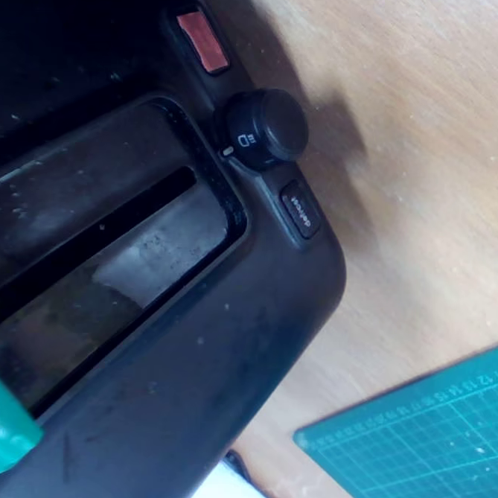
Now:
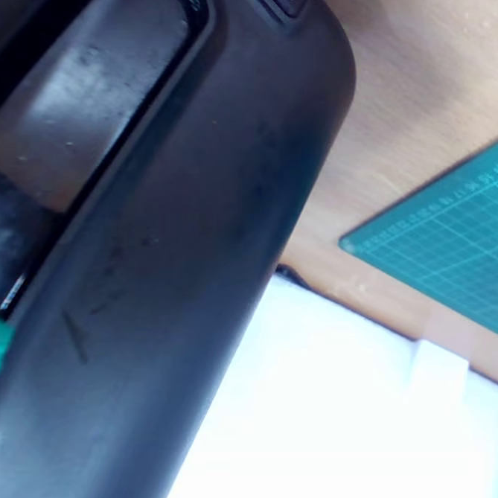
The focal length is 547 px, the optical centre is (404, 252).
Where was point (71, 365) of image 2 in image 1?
[50, 483]
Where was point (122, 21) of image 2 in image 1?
[182, 222]
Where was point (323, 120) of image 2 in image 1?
[311, 319]
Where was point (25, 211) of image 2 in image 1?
[65, 346]
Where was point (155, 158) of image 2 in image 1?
[173, 325]
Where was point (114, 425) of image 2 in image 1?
out of view
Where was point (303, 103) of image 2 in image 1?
[298, 303]
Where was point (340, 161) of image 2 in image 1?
[315, 356]
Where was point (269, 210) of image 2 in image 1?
[247, 384]
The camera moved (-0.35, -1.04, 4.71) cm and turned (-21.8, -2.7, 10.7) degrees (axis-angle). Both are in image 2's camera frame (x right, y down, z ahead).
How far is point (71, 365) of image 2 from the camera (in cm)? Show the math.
In image 1: (50, 483)
Lens distortion: too large to triangulate
Depth by eye: about 15.3 cm
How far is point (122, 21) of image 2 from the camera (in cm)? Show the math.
In image 1: (182, 222)
Lens distortion: small
Without the rotation = (182, 222) rotated by (21.8, 2.7, -10.7) degrees = (172, 46)
Shift in x = 172 - 122 = 50 px
Pixels from centre = 172 - 404 = -232 px
Depth = (focal length * move right - pixels from centre * move ahead) / shift = (547 * (-0.35) - (-232) * 4.71) / 50 = (-191.45 - (-1092.72)) / 50 = 901.27 / 50 = 18.0 cm
